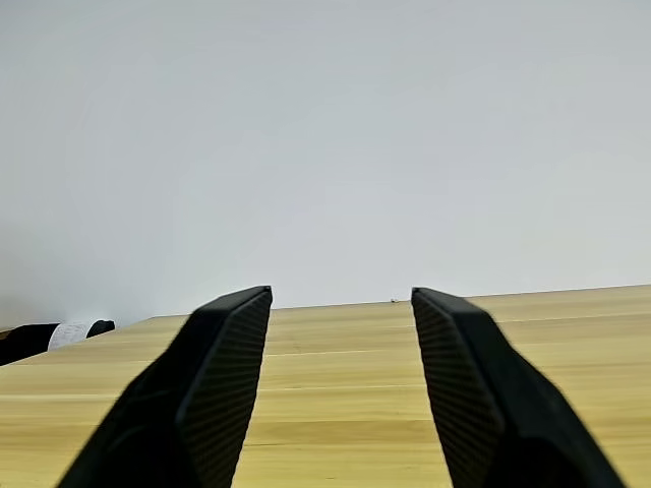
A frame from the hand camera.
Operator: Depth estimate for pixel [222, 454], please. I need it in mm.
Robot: 68
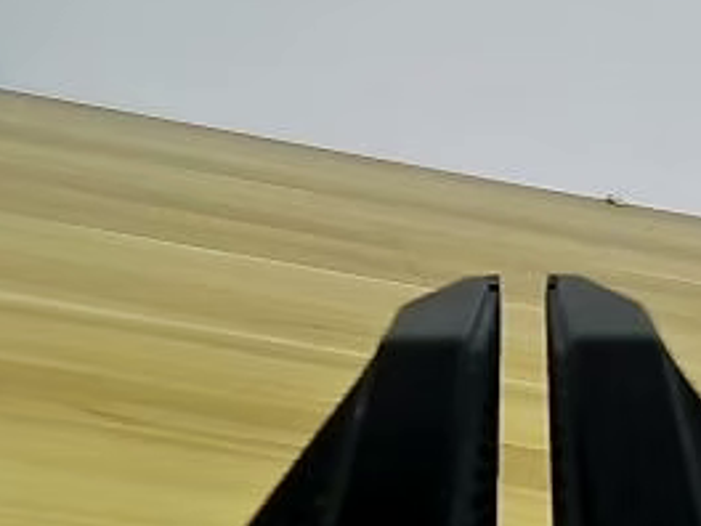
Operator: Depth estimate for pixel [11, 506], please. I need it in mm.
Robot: 314
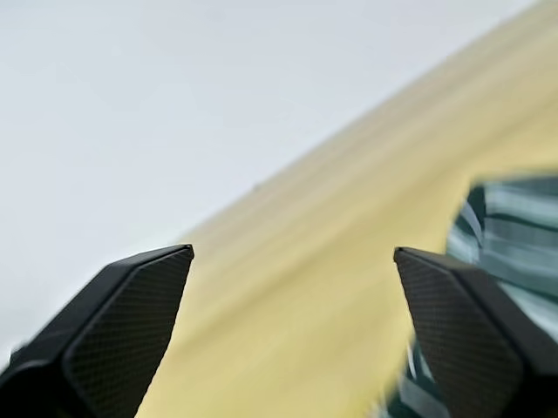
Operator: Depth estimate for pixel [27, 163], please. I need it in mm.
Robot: 581
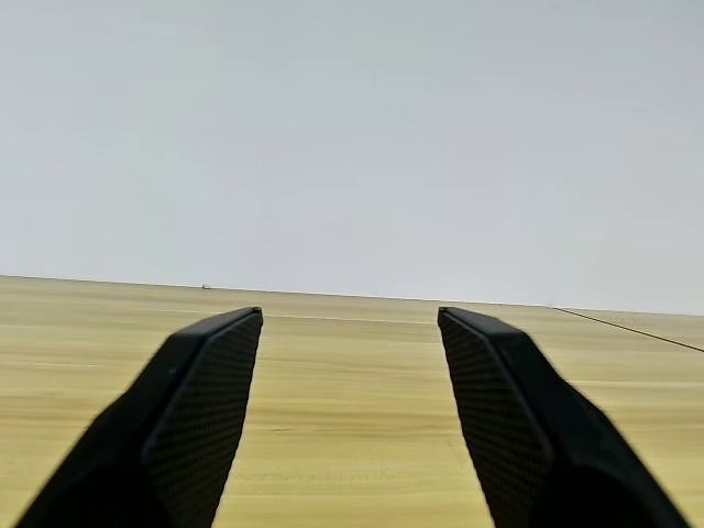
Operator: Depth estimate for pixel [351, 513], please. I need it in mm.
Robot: 180
